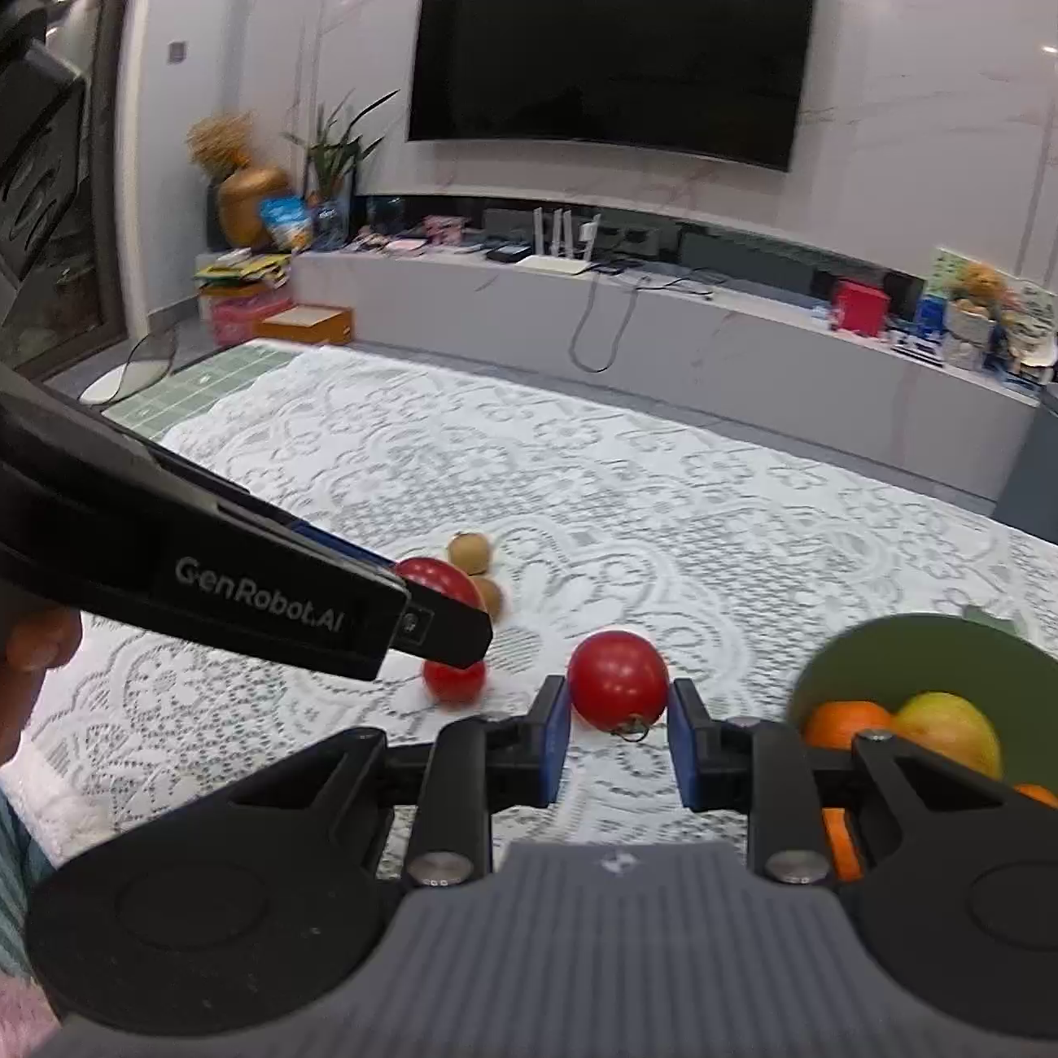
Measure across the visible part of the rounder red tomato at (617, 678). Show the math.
Real span ≈ 2.4 cm
Edges: (610, 731), (624, 632)
Span in the image = √((624 − 610)² + (731 − 632)²) = 100 px
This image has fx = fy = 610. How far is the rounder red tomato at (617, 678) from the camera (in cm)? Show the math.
Distance = focal length × real span ÷ span in the image = 610 × 2.4 ÷ 100 = 14.6 cm
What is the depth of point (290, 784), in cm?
7.2
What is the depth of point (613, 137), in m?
1.419
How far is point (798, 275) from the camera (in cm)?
160.8
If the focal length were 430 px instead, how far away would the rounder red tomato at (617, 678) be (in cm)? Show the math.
Distance = focal length × real span ÷ span in the image = 430 × 2.4 ÷ 100 = 10.3 cm
